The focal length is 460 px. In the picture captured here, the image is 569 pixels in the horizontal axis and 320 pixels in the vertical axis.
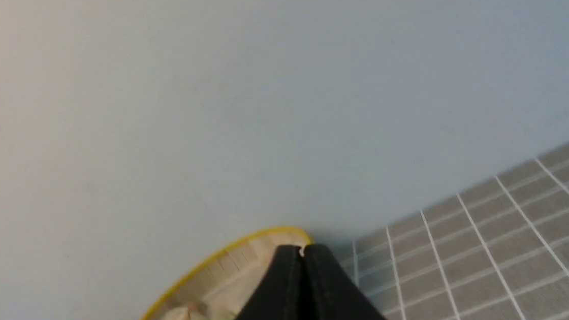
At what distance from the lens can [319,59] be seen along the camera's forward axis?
536 millimetres

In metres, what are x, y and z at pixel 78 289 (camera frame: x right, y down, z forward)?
(-0.309, 0.194, 0.698)

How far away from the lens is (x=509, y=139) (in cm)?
54.8

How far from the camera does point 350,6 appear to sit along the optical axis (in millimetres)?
508

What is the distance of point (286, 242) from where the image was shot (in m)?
0.601

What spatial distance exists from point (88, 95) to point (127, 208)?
0.528 ft

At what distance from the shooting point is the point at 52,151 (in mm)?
610

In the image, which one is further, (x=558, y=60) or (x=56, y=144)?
(x=56, y=144)

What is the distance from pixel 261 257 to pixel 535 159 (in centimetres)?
36.5

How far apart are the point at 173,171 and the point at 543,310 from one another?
44.0cm

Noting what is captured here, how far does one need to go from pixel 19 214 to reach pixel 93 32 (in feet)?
0.950

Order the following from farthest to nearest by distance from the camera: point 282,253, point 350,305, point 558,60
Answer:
1. point 558,60
2. point 282,253
3. point 350,305

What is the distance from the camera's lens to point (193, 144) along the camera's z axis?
59.0 cm

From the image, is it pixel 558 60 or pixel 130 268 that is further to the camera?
pixel 130 268

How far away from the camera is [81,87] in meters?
0.574

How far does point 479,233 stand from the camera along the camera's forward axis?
19.78 inches

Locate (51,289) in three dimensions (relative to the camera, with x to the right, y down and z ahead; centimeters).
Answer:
(-35.1, 19.6, 70.0)

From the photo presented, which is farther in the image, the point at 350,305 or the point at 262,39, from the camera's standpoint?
the point at 262,39

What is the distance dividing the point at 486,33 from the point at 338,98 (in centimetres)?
17.6

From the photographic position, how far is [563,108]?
1.729ft

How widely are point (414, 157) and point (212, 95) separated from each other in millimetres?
259

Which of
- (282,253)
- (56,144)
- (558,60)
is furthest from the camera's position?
(56,144)

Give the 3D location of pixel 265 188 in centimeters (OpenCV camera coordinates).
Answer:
(-2.5, 3.7, 60.7)
